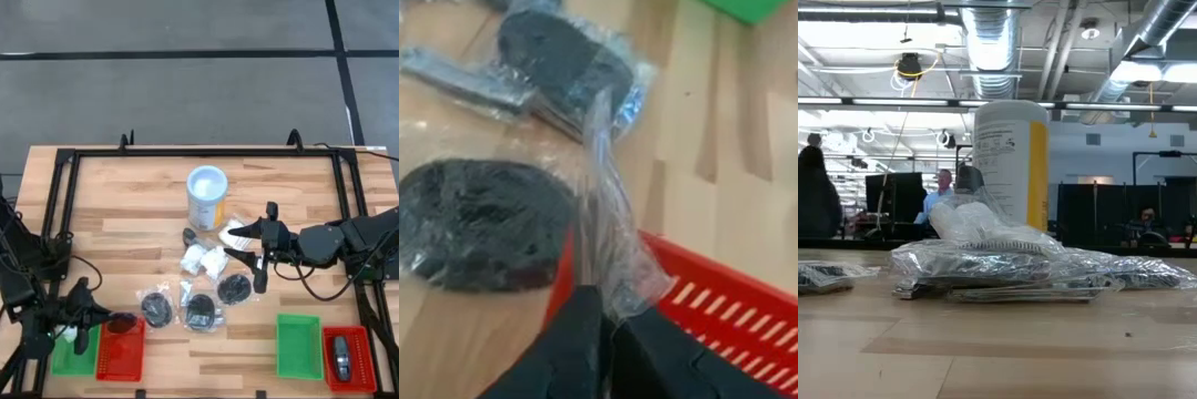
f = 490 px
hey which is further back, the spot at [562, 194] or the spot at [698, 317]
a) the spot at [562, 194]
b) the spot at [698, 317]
a
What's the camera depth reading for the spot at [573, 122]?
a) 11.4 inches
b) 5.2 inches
a
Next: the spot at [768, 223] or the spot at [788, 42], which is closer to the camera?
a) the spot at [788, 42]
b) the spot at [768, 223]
b
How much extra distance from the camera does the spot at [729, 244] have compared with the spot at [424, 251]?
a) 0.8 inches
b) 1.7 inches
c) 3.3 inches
c
